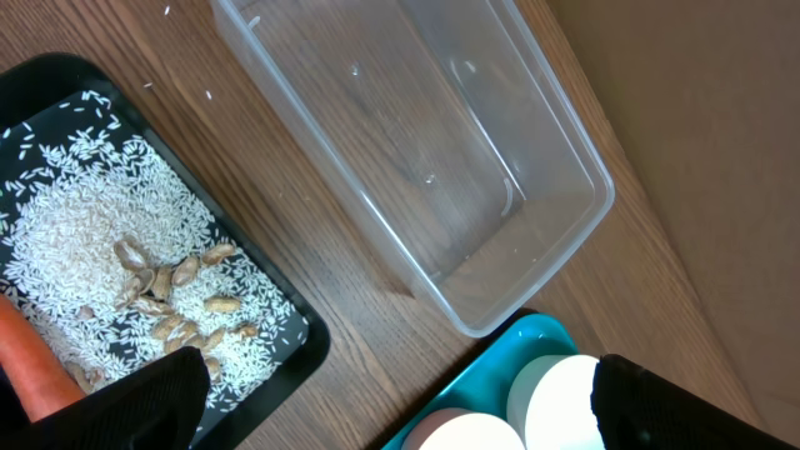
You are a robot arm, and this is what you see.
gripper advance to level with the black tray at (x=54, y=75):
20 centimetres
gripper lateral delta to the teal tray at (x=534, y=338):
right 14 centimetres
the black tray at (x=54, y=75) sideways distance from gripper:
left 22 centimetres
jaw alignment to the carrot:
left 22 centimetres; down 13 centimetres
forward fingertip travel left to the carrot:
11 centimetres
end effector approach distance the teal tray at (x=534, y=338):
26 centimetres
